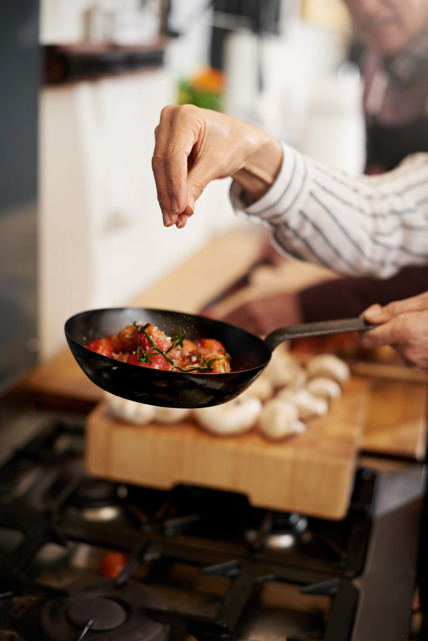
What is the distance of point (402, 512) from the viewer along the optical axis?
2.93 feet

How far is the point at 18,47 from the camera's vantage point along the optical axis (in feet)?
3.21

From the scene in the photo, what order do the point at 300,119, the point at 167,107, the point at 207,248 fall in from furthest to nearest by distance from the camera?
the point at 300,119
the point at 207,248
the point at 167,107

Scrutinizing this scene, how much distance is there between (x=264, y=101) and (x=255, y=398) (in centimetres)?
158

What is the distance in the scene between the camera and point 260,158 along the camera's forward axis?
2.46ft

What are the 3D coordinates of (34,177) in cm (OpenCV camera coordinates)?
(-29, -23, 108)

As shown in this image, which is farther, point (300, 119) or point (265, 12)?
point (300, 119)

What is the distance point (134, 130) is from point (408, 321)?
3.15ft

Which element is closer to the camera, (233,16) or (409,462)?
(409,462)

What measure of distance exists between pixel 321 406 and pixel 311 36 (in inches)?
96.6

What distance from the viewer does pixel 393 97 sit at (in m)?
1.77

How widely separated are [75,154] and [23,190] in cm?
21

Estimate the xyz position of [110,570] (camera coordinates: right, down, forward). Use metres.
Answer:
(-0.11, 0.28, 0.74)

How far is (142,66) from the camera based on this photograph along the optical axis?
141 centimetres

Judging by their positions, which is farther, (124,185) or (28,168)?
(124,185)

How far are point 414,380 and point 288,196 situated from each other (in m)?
0.59

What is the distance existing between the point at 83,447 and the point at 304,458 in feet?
1.17

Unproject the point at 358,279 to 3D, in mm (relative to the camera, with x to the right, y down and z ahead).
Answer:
(296, -83, 1364)

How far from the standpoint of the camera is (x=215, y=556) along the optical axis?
30.4 inches

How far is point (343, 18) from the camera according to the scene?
2795mm

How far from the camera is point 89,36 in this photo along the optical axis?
3.99ft

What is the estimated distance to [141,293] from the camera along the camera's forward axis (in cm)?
163

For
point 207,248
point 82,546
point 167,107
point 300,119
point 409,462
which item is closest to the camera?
point 167,107
